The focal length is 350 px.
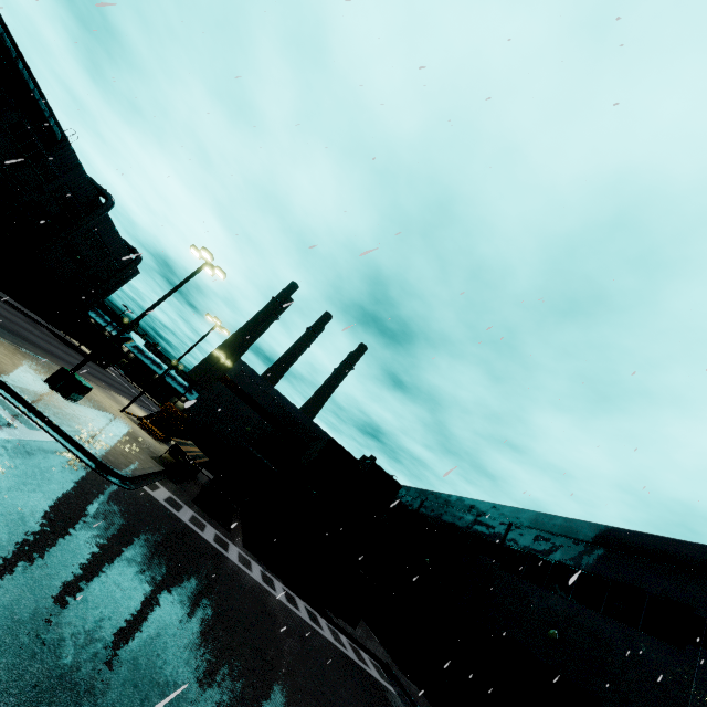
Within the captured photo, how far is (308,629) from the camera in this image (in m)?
14.4

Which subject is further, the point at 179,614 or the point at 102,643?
the point at 179,614

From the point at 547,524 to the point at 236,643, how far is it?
1710 cm

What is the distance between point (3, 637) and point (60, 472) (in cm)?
680

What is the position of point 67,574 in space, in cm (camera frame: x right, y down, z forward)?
(-513, 398, 636)

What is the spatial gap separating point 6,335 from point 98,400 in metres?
6.34

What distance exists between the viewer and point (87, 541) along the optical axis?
783cm

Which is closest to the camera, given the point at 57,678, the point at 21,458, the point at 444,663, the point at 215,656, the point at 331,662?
the point at 57,678

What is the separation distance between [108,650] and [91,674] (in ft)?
2.25

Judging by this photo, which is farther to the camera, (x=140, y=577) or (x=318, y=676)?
(x=318, y=676)

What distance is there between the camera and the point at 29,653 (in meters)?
4.48

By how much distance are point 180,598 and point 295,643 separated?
5.37 metres

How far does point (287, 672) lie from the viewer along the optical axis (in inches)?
374

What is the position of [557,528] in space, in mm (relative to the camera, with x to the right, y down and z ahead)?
(10666, 9163, 18500)

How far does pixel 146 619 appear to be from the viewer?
273 inches

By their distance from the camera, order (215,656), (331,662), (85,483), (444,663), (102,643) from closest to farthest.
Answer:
(102,643) → (215,656) → (85,483) → (331,662) → (444,663)

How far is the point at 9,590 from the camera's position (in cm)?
511

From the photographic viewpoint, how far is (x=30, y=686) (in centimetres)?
413

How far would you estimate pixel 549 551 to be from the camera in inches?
715

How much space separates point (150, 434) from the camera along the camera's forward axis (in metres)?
27.4

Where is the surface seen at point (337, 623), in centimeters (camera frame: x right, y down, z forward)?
(-81, 1369, 1792)

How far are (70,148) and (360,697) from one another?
163 ft

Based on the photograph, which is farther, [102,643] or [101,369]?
[101,369]
